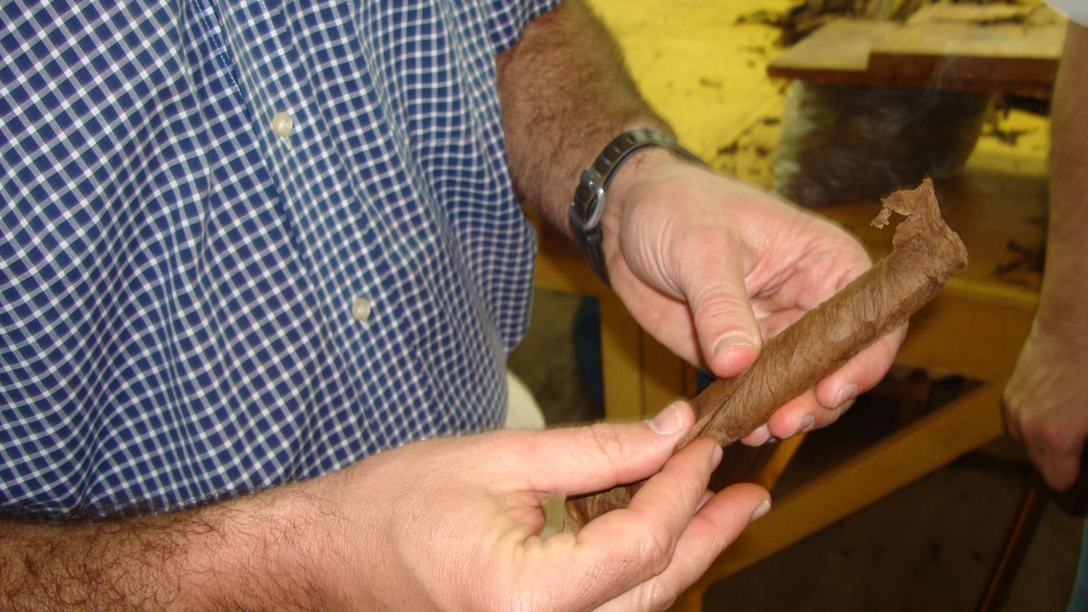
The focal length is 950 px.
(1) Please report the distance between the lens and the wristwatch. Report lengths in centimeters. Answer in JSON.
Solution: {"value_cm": 48.7}
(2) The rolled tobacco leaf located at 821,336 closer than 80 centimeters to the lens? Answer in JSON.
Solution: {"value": true}
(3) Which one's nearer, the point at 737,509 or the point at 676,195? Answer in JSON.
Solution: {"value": "point at 737,509"}
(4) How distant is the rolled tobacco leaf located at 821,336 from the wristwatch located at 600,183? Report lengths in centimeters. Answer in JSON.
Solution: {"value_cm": 15.4}
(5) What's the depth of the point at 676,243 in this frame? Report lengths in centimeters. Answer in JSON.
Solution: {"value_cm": 43.4}
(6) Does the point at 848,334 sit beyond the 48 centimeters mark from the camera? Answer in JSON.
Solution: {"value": false}
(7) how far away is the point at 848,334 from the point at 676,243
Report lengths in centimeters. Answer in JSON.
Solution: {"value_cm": 9.3}
